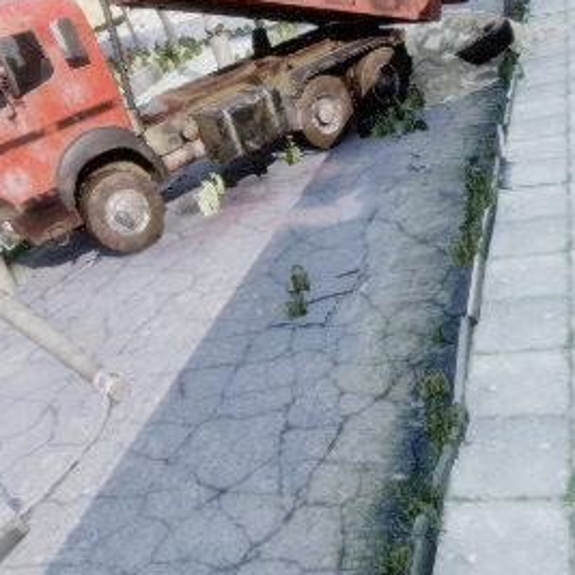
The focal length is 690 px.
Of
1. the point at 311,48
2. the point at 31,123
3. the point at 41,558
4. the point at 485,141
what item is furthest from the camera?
the point at 311,48

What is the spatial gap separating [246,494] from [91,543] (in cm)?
145

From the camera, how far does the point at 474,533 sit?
486 cm

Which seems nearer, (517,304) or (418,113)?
(517,304)

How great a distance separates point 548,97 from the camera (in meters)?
13.1

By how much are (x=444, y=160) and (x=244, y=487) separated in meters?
7.52

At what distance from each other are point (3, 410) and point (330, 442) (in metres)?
4.57

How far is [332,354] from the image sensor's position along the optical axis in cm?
765

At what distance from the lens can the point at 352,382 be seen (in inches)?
278

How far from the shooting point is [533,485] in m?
5.08

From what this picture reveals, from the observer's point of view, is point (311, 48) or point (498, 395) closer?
point (498, 395)

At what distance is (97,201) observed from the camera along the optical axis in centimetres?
1158

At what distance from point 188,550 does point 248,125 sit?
845 cm

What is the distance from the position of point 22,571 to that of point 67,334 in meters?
4.51

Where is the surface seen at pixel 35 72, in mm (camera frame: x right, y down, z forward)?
(-4260, -3567, 13495)

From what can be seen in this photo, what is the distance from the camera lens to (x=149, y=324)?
969cm

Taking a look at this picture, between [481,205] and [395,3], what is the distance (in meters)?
6.10

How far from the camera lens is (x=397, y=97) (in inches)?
577

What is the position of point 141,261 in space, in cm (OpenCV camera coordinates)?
(-230, -31, 1181)

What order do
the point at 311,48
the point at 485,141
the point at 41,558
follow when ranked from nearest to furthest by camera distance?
the point at 41,558
the point at 485,141
the point at 311,48

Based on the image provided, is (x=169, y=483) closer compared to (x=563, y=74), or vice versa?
(x=169, y=483)

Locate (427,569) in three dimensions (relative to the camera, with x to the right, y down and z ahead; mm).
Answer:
(1001, 2027, 4601)

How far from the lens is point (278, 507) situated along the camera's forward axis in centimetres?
578
